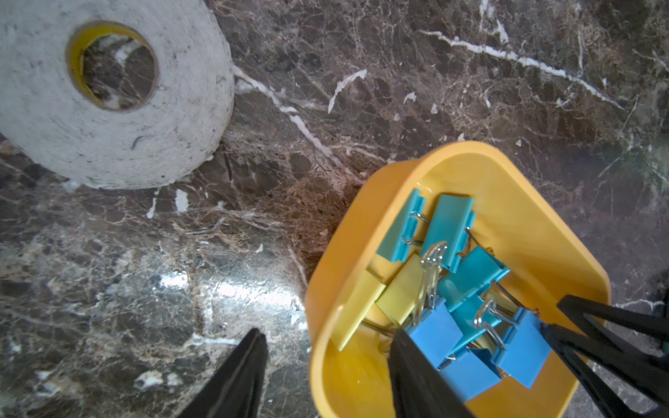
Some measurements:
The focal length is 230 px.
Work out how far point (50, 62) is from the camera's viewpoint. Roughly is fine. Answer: Roughly 12 cm from the viewpoint.
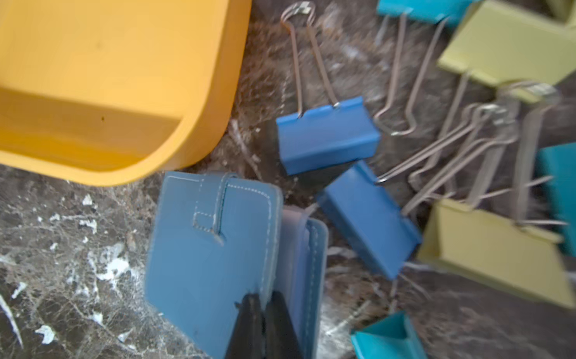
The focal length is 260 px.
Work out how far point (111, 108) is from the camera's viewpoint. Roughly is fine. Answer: Roughly 17 cm from the viewpoint.
